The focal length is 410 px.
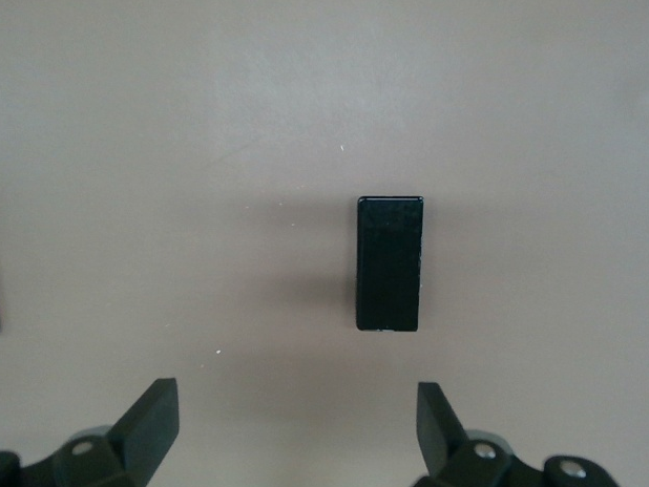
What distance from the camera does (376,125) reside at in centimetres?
43.2

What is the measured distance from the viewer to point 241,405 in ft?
1.687

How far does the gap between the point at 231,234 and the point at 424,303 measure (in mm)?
239

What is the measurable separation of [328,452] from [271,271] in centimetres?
25.6

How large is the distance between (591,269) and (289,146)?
0.373m

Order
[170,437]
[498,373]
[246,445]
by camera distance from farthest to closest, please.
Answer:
[246,445] → [498,373] → [170,437]

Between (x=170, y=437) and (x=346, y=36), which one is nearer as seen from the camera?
(x=170, y=437)

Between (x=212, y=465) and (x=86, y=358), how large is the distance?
8.43 inches

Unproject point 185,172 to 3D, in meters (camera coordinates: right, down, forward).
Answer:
(-0.153, -0.078, 0.448)

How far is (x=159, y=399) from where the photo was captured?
0.134 meters

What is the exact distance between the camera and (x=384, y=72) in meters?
0.419

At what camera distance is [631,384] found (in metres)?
0.495

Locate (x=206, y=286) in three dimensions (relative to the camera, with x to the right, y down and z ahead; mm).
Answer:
(-139, 50, 479)

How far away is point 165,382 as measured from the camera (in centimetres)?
14.3

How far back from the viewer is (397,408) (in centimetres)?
51.1

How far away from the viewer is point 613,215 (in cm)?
44.8

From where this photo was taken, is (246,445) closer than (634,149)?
No

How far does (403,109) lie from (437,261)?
0.174m

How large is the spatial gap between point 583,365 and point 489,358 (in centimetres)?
11.6

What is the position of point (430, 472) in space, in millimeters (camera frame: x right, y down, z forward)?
(34, 74, 130)

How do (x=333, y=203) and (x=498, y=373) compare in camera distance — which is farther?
(x=498, y=373)

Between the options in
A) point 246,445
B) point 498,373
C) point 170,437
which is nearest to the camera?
point 170,437

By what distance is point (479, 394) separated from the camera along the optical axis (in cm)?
50.3
